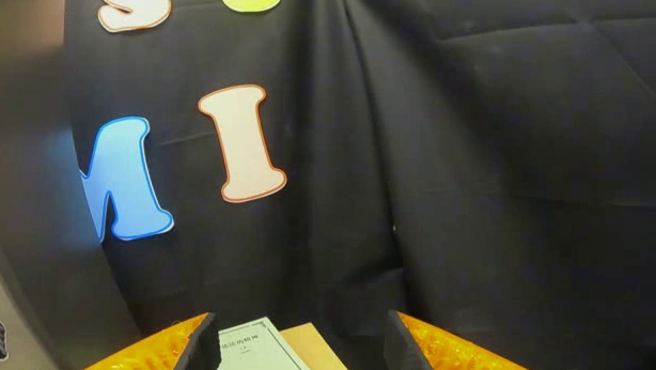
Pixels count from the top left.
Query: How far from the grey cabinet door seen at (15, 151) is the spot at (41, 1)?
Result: Roughly 28.5 cm
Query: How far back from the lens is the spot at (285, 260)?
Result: Roughly 87.2 cm
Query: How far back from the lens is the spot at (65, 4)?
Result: Roughly 52.1 cm
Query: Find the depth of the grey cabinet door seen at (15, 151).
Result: Roughly 26.7 cm
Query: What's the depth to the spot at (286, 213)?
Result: Roughly 85.8 cm
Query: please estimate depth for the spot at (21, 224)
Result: Roughly 26.0 cm
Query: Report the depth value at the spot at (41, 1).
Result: Roughly 30.2 cm
